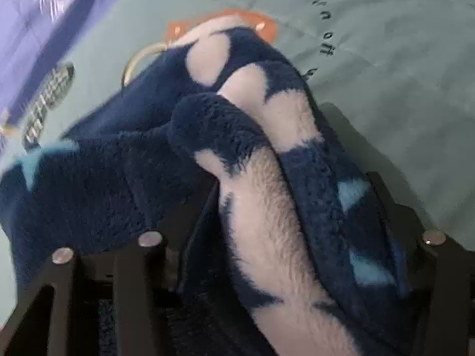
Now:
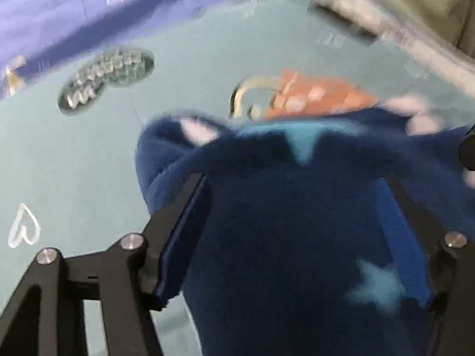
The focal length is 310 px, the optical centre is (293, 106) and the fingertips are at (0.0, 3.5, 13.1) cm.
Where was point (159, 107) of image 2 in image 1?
[77, 113]
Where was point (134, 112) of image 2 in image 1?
[63, 127]
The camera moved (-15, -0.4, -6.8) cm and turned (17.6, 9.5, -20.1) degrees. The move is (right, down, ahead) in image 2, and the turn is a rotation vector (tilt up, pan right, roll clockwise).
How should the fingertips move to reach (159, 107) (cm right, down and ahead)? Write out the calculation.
Match in image 1: (77, 113)
Lens distortion: too large to triangulate
Estimated depth ≈ 31.8 cm
Right of the camera ≈ -14.7 cm
Down from the camera ≈ 0.1 cm
From the fingertips = (right, down, depth) - fingertips = (-14.7, 0.1, 31.8) - (0.0, 3.5, 13.1) = (-14.7, -3.4, 18.7) cm
Would the fingertips close on that exact spot? no
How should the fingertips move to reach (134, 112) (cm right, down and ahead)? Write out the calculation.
Match in image 1: (63, 127)
Lens distortion: too large to triangulate
Estimated depth ≈ 30.8 cm
Right of the camera ≈ -17.5 cm
Down from the camera ≈ 0.6 cm
From the fingertips = (right, down, depth) - fingertips = (-17.5, 0.6, 30.8) - (0.0, 3.5, 13.1) = (-17.5, -2.9, 17.7) cm
Would the fingertips close on that exact spot? no
